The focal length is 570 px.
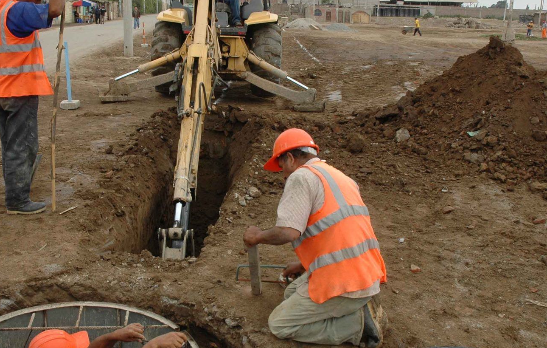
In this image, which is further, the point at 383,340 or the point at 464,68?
the point at 464,68

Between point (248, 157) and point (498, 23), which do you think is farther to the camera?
point (498, 23)

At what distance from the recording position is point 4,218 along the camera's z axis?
5.01m

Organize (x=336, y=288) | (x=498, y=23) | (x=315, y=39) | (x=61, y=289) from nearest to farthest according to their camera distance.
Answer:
(x=336, y=288) < (x=61, y=289) < (x=315, y=39) < (x=498, y=23)

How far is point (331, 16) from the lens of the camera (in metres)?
58.2

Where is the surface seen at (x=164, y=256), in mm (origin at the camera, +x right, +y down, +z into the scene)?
(-917, 694, 4705)

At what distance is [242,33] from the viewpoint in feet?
30.4

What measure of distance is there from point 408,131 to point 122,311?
4.90m

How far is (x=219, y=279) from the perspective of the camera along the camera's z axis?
431 cm

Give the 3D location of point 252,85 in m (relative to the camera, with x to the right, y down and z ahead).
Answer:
(-0.41, -1.66, 10.68)

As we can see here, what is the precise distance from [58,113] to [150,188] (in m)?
3.08

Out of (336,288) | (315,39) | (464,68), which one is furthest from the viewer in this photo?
(315,39)

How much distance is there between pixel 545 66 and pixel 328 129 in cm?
1116

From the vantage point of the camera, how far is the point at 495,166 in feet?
21.8

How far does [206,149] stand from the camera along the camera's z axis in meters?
8.61

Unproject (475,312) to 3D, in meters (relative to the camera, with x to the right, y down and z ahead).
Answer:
(1.41, 0.97, 4.02)

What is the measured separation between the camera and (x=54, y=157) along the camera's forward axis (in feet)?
18.4

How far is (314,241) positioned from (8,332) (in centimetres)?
229

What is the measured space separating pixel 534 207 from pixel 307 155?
131 inches

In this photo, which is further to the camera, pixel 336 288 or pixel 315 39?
pixel 315 39

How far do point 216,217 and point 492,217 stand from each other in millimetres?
3621

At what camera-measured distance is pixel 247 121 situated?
841 cm

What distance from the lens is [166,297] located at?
4.11 meters
